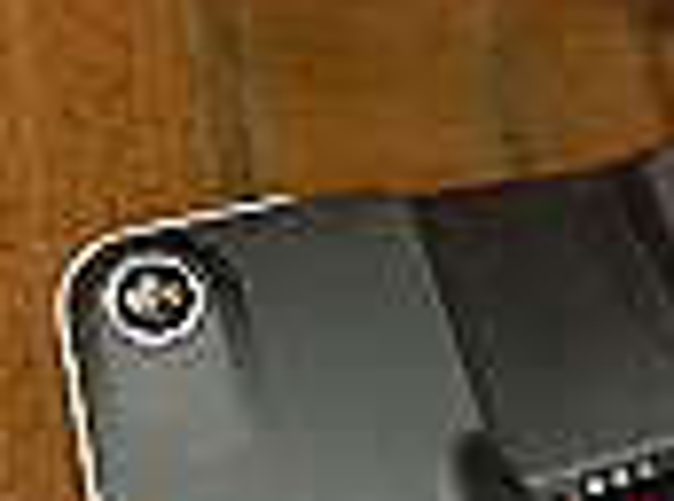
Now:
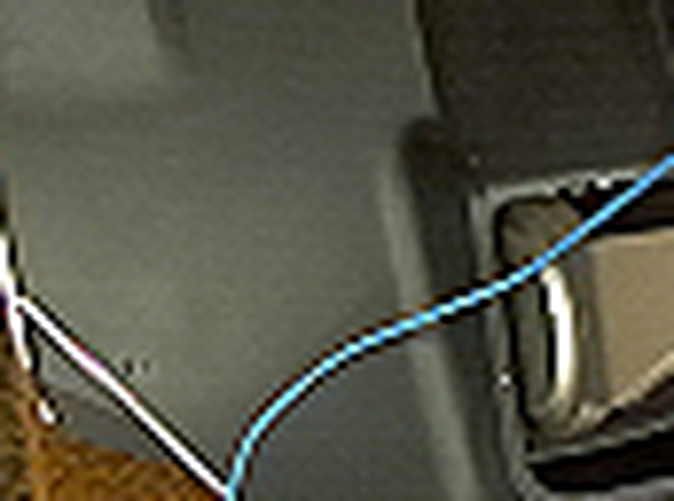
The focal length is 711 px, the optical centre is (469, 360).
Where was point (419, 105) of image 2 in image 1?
[467, 420]
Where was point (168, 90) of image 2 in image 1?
[253, 444]
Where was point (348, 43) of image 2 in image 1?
[402, 379]
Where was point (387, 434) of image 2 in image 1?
out of view
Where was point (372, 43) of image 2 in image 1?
[422, 376]
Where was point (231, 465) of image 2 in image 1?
out of view
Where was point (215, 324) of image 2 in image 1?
out of view
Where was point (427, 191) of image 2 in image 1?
out of view
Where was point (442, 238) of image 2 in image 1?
out of view
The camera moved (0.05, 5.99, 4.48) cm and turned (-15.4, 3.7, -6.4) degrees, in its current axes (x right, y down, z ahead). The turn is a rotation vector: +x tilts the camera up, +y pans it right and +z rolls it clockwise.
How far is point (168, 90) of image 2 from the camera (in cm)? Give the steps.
Same point in image 1: (253, 444)
Lens distortion: small
With the camera's turn undone = (253, 444) rotated by (15.4, -3.7, 6.4) degrees = (202, 224)
Shift in y = 224 − 90 = 134 px
Pixels from centre = 224 − 360 = -136 px
Depth = (focal length × move down − pixels from centre × move ahead) ÷ shift = (711 × 5.99 − (-136) × 4.48) ÷ 134 = (4258.89 − (-609.28)) ÷ 134 = 4868.17 ÷ 134 = 36.3 cm
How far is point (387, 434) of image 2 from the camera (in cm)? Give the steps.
Same point in image 1: out of view, so can't triangulate
Depth by eye ≈ 37.3 cm
